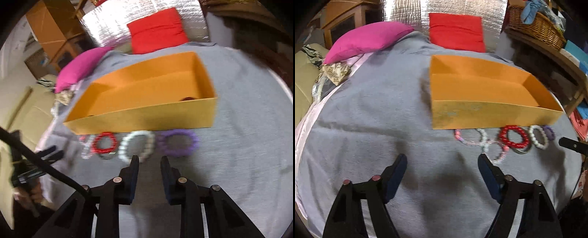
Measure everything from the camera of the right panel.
How far does the camera sit from the red pillow seen at column 456, row 33 (cm)? Reply in plain English.
From the viewpoint of this photo, the red pillow seen at column 456, row 33 is 56.7 cm away.

Could you work out the distance between the orange box seen at column 478, row 117 and the red pillow seen at column 456, row 33 (cm)? Reply in plain English.
The actual distance between the orange box seen at column 478, row 117 and the red pillow seen at column 456, row 33 is close to 73.4 cm.

Could you tell me how far apart pixel column 451, row 84 and pixel column 391, row 161 really are (cm)? Reply in plain English.
The direct distance between pixel column 451, row 84 and pixel column 391, row 161 works out to 22.1 cm.

Length of the straight line joining pixel column 360, row 75 and pixel column 429, row 80 (cm)? Reply in plain English.
Taking depth into account, pixel column 360, row 75 and pixel column 429, row 80 are 27.8 cm apart.

